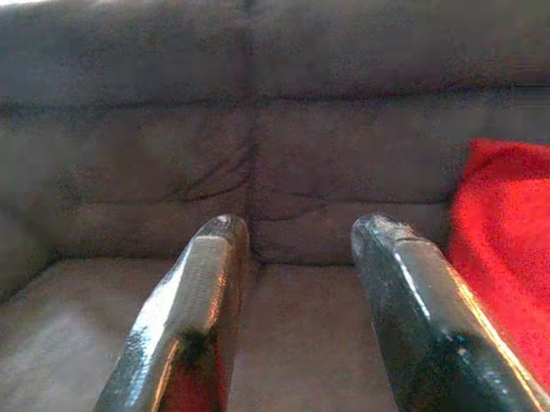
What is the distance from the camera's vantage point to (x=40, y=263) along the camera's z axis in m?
0.76

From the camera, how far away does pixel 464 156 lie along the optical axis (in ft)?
1.83

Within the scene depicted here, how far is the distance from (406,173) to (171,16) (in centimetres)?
47.7

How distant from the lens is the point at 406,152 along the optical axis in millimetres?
577

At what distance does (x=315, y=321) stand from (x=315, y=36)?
44.4cm

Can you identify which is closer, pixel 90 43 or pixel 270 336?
pixel 270 336

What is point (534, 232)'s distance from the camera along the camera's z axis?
0.42 m

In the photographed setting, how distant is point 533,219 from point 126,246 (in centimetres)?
71.0

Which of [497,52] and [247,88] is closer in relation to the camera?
[497,52]

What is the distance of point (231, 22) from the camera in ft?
1.91

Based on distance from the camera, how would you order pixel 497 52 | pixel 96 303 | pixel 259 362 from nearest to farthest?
pixel 259 362 → pixel 497 52 → pixel 96 303

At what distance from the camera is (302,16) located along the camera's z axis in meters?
0.55

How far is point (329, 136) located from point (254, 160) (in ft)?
0.47

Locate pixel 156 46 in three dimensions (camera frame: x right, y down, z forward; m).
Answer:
(-0.210, -0.277, 0.603)

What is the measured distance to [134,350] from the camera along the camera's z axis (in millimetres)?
55

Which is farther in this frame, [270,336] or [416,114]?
[416,114]

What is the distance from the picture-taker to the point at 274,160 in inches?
24.99

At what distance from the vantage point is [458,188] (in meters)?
0.57

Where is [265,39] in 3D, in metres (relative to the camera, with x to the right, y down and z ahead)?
(-0.021, -0.278, 0.578)

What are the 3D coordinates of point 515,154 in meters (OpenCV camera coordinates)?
(0.362, -0.079, 0.530)

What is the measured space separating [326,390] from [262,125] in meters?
0.43

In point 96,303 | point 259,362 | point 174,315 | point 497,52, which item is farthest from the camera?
point 96,303

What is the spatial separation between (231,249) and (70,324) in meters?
0.60
